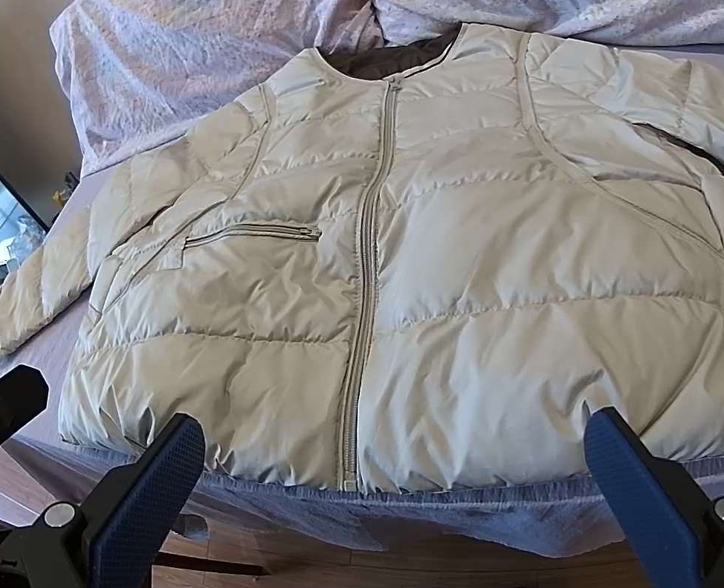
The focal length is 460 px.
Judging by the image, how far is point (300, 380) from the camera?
28.1cm

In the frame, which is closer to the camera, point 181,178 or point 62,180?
point 181,178

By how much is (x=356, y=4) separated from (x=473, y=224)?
42.8 centimetres

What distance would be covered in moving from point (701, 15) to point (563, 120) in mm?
312

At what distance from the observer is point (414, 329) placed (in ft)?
0.85

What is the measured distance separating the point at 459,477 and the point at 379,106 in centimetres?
39.4

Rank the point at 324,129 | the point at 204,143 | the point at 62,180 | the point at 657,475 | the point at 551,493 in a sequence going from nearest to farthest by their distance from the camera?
the point at 657,475 → the point at 551,493 → the point at 324,129 → the point at 204,143 → the point at 62,180

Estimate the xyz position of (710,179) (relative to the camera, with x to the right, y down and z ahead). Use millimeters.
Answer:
(245, -81, 247)

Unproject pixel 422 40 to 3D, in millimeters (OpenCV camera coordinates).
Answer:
(71, -317, 507)

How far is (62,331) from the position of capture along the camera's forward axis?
0.46 metres

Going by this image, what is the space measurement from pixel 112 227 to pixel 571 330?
483 mm

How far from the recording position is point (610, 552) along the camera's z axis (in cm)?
76.7

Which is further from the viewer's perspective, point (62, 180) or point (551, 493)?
point (62, 180)

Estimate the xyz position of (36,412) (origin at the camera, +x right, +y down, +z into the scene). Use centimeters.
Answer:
(-11.6, 4.2, 12.8)

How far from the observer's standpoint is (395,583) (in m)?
0.92

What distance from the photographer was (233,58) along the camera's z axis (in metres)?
0.56

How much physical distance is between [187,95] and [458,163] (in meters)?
0.48

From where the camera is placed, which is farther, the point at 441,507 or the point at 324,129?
the point at 324,129

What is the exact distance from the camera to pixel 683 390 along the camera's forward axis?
0.591 ft

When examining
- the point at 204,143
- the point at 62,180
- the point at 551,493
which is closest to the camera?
the point at 551,493

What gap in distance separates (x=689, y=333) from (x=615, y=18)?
0.43 meters

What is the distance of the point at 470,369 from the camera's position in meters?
0.23

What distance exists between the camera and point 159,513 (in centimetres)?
8.3
